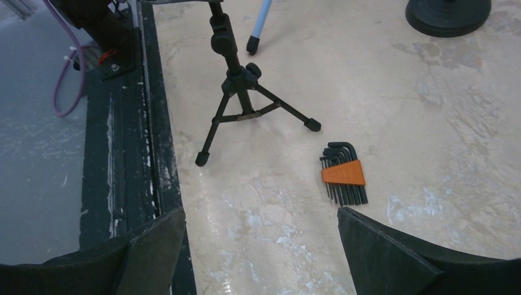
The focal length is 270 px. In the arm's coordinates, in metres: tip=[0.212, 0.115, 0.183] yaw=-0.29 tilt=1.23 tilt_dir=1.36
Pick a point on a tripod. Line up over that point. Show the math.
Tripod: at (241, 81)
Spot straight below the gripper: (296, 254)
Gap right in the picture ~ -0.038 m
Gap up in the picture ~ 0.169 m
Picture right, in the arm's axes = (cos(yaw), sin(yaw)) = (cos(-0.29), sin(-0.29)) = (0.958, -0.286)
Picture up, in the arm's axes = (-sin(yaw), cos(yaw)) = (0.286, 0.958)
Move = gap right * picture right + gap up * picture up = -0.038 * (0.958, -0.286) + 0.169 * (0.286, 0.958) = (0.012, 0.173) m
Goal = tip + move = (0.212, 0.115) + (0.012, 0.173) = (0.224, 0.288) m
Length of the move = sqrt(0.012**2 + 0.173**2) = 0.173 m
Lined up before the move (within 0.02 m)? 0.173 >= 0.02, so no
